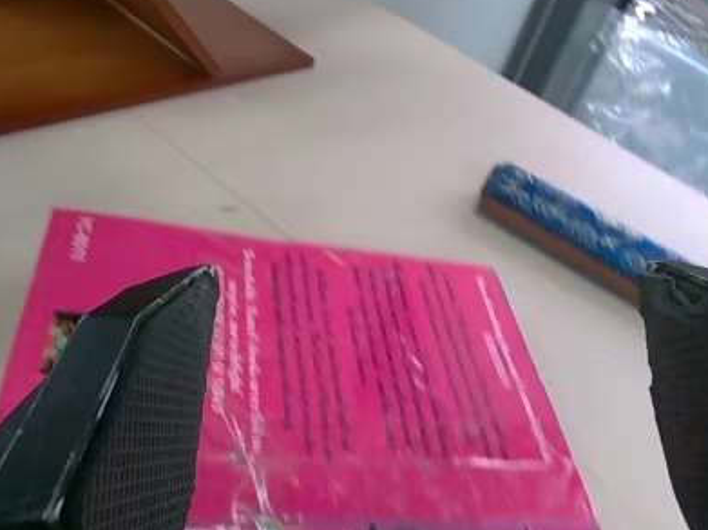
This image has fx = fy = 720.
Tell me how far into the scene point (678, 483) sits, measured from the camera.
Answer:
3.5in or so.
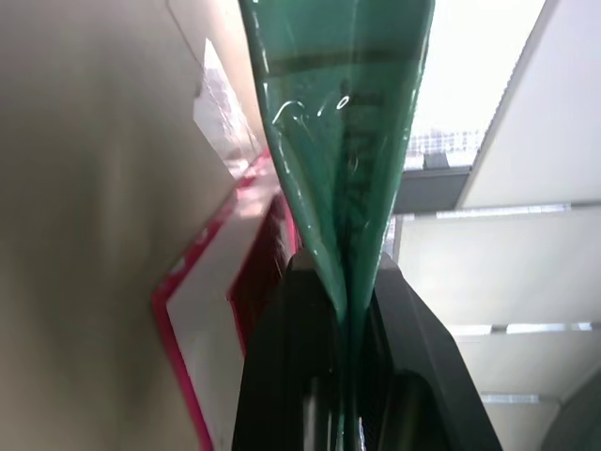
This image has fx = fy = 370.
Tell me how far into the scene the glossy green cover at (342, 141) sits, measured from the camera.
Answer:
2.7in or so.
